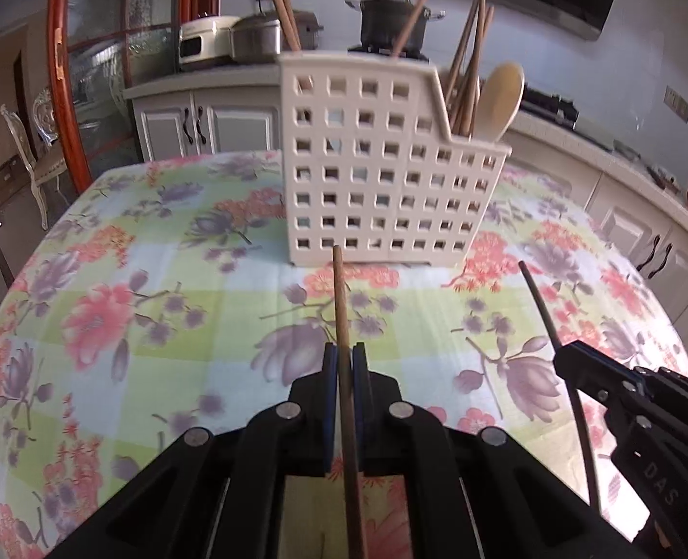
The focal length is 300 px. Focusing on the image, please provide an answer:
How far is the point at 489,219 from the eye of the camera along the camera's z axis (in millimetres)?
306

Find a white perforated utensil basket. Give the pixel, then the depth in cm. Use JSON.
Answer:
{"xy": [385, 164], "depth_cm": 16.9}

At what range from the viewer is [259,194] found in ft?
0.995

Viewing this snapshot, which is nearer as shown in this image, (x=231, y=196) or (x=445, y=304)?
(x=445, y=304)

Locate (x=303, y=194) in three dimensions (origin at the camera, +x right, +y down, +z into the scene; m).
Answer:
(-0.025, -0.053, 0.182)

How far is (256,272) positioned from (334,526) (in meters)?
0.177

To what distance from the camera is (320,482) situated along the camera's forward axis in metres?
0.121

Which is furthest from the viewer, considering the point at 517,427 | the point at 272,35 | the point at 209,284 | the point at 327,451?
the point at 272,35

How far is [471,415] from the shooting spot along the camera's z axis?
149mm

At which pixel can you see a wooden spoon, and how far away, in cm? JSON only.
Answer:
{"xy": [499, 99], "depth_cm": 14.2}

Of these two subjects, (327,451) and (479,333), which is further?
(479,333)

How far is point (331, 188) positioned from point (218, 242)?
121 millimetres

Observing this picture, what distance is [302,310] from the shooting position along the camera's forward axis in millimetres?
197

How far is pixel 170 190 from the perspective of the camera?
0.306m

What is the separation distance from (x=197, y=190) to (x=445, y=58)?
107.0 cm

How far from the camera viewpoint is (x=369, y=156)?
0.164m

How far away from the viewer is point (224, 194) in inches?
11.77

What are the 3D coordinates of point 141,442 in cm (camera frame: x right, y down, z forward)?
(-11.3, 9.0, 11.9)

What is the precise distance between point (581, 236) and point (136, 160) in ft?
5.369

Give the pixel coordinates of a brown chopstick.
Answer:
(342,310)
